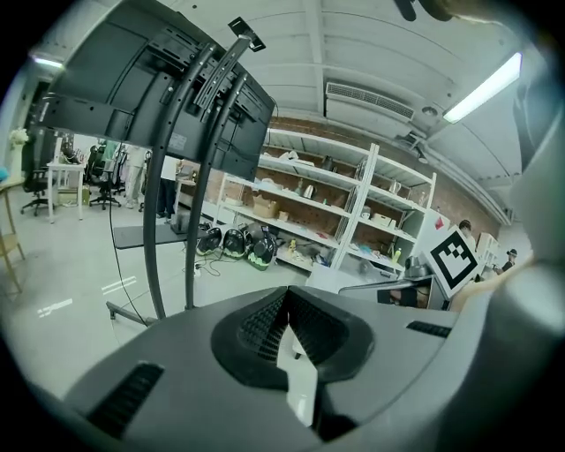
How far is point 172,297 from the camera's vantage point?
2.591 feet

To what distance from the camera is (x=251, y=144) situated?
0.802 m

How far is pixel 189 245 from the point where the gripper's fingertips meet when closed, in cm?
67.3

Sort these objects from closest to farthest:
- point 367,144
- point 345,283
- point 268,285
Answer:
1. point 345,283
2. point 268,285
3. point 367,144

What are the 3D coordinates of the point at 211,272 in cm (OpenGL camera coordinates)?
(-78.7, -51.5, -128.4)

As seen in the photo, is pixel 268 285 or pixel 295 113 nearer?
pixel 268 285

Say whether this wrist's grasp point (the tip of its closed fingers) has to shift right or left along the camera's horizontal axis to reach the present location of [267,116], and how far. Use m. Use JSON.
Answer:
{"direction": "left", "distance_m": 0.137}

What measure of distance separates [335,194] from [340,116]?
1.354m

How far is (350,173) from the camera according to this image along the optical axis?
2117 millimetres

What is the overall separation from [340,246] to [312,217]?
0.849m

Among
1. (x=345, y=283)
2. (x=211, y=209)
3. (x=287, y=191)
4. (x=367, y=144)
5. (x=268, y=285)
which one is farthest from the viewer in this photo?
(x=211, y=209)

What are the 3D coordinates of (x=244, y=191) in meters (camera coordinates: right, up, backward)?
(-0.820, 0.679, -2.636)

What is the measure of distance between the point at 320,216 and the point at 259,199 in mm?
1123

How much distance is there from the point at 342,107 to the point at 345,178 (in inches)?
47.43

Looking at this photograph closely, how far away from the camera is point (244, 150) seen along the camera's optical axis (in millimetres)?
770

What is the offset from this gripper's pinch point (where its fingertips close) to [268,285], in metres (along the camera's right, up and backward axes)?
(-0.191, -0.636, -1.311)

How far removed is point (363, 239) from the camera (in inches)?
85.42

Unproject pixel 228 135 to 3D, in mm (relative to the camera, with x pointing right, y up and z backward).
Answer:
(-319, 498, -638)

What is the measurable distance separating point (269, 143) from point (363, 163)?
1684 mm

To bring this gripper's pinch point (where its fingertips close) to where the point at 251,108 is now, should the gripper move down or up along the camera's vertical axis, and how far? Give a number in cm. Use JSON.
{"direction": "up", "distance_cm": 70.7}

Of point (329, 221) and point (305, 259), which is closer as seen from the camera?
point (305, 259)

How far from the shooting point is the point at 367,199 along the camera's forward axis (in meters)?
2.080

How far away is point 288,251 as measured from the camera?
2059mm

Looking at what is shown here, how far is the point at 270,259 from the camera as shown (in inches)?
65.23

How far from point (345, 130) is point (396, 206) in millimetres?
1619

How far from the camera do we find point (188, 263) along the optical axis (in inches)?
23.54
